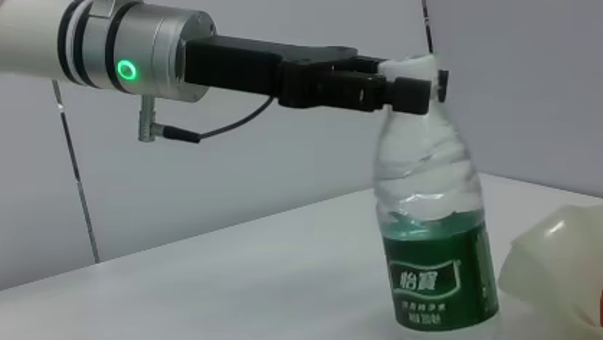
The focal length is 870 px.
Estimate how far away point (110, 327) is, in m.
0.68
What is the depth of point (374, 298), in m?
0.63
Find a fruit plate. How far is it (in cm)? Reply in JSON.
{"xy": [557, 270], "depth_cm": 53.6}
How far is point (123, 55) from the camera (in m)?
0.51
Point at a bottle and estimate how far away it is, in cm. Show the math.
Pixel: (426, 177)
Edges: (378, 224), (482, 208)
Size in pixels = sqrt((482 - 378)**2 + (224 - 208)**2) = 105 px
Actual size ~ 5.8 cm
Depth = focal length * actual size / size in pixels = 870 * 5.8 / 105 = 48.1 cm
